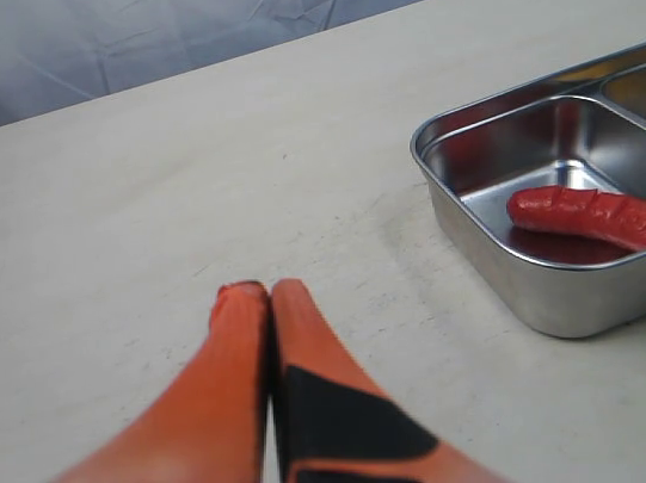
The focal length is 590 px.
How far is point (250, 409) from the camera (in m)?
0.073
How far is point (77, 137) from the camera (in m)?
0.621
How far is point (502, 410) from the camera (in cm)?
27.8
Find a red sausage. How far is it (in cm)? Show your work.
Pixel: (591, 214)
Opposite edges: (575, 234), (584, 189)
Size in pixels = √((584 - 575)² + (234 - 189)²) = 46 px
Actual size ≈ 2.6 cm
Distance = focal length × actual size / size in pixels = 590 × 2.6 / 46 = 33.3 cm
